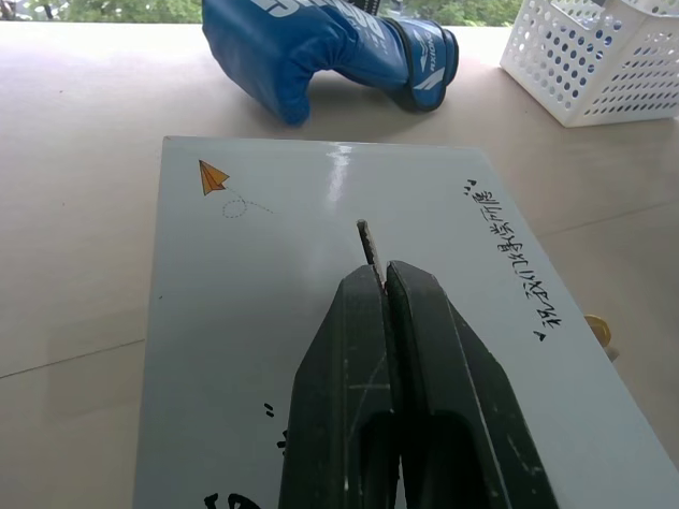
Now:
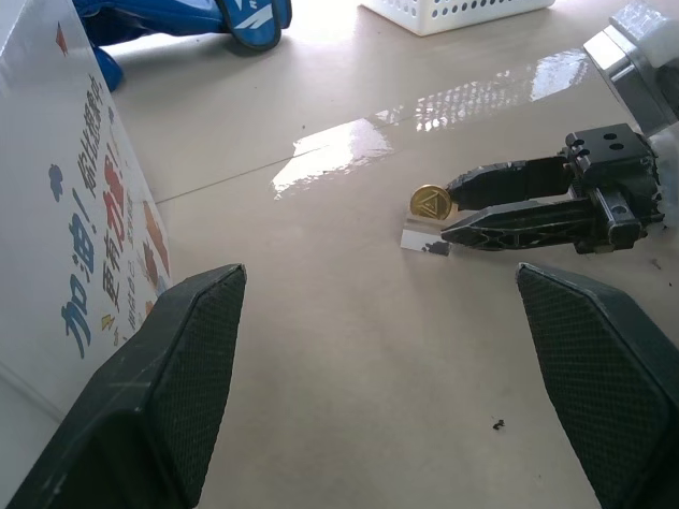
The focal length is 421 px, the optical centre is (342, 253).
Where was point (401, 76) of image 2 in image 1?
[552, 174]
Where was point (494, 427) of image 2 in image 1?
out of view
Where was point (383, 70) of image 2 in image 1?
[535, 161]
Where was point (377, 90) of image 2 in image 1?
[534, 186]
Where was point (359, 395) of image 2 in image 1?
out of view
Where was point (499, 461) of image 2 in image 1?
out of view
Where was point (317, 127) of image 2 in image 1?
hidden
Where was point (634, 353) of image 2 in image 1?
on the gripper
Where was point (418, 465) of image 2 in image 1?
out of view
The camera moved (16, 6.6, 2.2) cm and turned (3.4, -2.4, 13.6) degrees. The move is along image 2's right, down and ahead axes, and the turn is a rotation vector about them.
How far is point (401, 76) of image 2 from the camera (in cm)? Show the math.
Match in image 1: (552, 174)
Lens distortion: small
Without the rotation = (552, 174) rotated by (-3.4, 2.4, -13.6) degrees = (550, 149)
Shift in x = 550 - 401 = 149 px
Pixels from centre = 550 - 342 = 208 px
Depth = (focal length * move right - pixels from centre * move ahead) / shift = (421 * 16 - 208 * 2.2) / 149 = (6736 - 457.6) / 149 = 6278.4 / 149 = 42.1 cm
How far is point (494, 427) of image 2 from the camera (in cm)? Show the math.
Match in image 1: out of view, so can't triangulate
Depth by eye ≈ 18.2 cm
